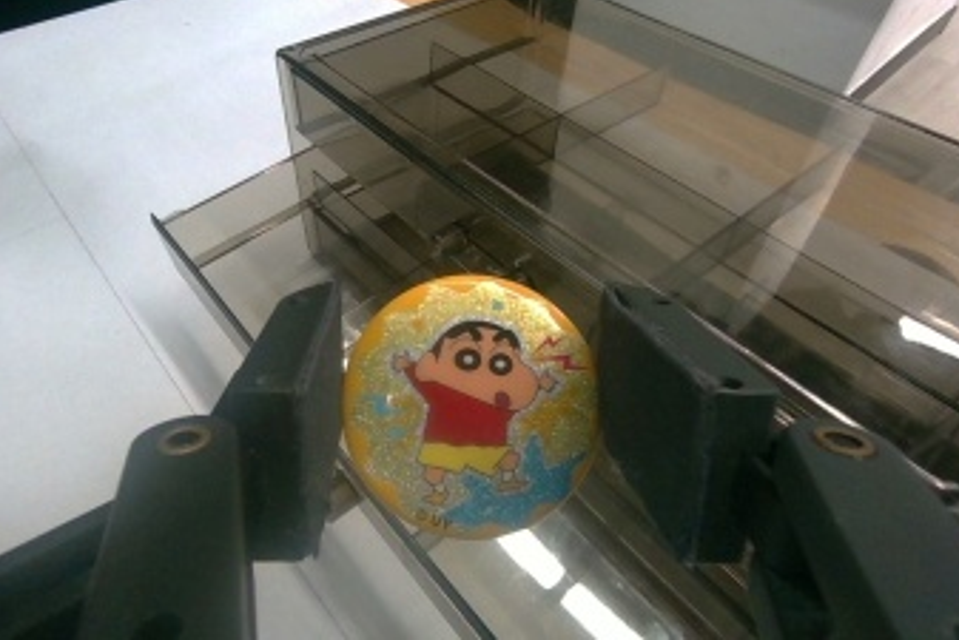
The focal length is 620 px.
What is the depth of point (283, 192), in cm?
25.0
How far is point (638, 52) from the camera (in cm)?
23.9
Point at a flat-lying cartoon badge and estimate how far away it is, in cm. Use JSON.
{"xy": [470, 408], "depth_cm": 8.5}
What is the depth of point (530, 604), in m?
0.192
